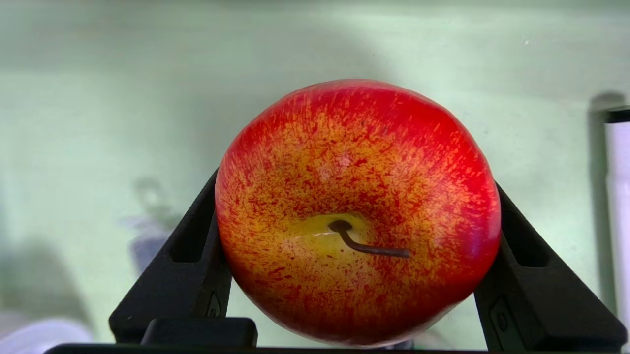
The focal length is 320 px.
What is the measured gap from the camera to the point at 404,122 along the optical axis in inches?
2.74

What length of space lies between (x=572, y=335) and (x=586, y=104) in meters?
0.128

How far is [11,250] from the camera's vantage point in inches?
8.08

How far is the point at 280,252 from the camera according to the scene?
0.246 ft

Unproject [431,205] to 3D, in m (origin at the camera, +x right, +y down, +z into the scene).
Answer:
(0.025, 0.006, 0.069)

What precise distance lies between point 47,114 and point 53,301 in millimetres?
123

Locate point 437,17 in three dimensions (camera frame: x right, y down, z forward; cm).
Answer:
(5.4, -7.3, 14.4)

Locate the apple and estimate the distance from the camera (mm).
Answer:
(357, 206), 71 mm

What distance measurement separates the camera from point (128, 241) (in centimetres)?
19.1

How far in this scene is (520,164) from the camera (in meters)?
0.152

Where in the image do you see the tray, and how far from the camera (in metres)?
(46,337), 0.200 metres

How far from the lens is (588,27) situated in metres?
0.136

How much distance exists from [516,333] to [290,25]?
0.148 m

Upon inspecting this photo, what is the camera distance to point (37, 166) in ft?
0.619

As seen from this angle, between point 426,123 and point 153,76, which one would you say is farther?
point 153,76

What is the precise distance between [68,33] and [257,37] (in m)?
0.104

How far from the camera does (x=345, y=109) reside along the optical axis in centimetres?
7.1

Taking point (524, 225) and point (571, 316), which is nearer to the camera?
point (571, 316)

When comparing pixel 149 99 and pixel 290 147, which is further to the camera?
pixel 149 99
